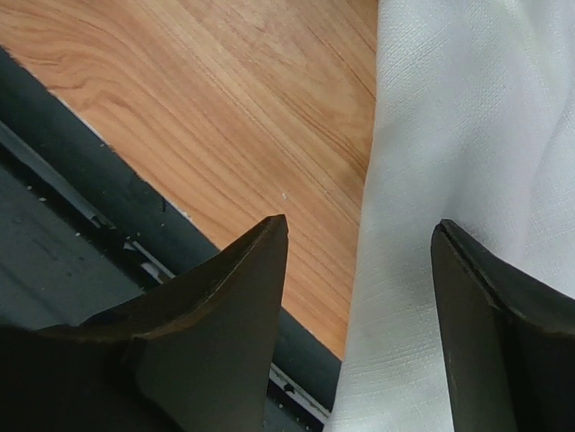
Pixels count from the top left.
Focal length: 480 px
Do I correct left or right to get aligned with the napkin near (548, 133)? Right.
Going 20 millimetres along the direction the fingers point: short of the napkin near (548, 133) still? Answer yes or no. Yes.
